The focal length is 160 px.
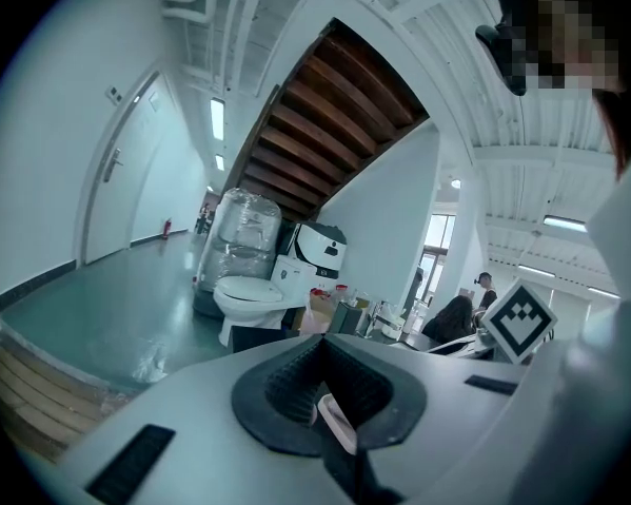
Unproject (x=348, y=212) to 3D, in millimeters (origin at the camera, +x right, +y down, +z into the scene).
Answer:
(416, -516, 1978)

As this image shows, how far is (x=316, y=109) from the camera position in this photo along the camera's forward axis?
120.5 centimetres

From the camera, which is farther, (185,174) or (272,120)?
(185,174)

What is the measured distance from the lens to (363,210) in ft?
5.739

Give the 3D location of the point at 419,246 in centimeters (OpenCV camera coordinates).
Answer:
(85.4, -5.5, 115.9)

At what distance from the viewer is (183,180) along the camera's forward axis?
274.9cm

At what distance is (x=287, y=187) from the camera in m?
2.111

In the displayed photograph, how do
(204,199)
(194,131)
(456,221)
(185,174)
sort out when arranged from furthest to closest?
(204,199)
(185,174)
(194,131)
(456,221)

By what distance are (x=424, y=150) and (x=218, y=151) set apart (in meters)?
4.540

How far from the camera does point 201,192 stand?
357.6 centimetres

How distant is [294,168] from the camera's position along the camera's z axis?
1.872 metres

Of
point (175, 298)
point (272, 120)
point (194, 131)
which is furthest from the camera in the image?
point (194, 131)

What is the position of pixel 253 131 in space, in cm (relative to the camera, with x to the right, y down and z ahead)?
(-80.8, -156.1, 169.7)

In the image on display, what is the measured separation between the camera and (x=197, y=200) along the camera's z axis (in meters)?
3.585

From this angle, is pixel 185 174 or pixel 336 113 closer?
pixel 336 113

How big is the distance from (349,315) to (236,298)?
2.364 ft

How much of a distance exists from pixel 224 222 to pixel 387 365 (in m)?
1.352

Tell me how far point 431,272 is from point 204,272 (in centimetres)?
729.2

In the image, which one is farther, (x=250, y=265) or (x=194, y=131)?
(x=194, y=131)

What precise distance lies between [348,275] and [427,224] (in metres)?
0.927

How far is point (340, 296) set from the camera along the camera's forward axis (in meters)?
1.472

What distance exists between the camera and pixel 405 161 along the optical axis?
4.644 feet

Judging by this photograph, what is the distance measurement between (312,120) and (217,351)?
2190 millimetres
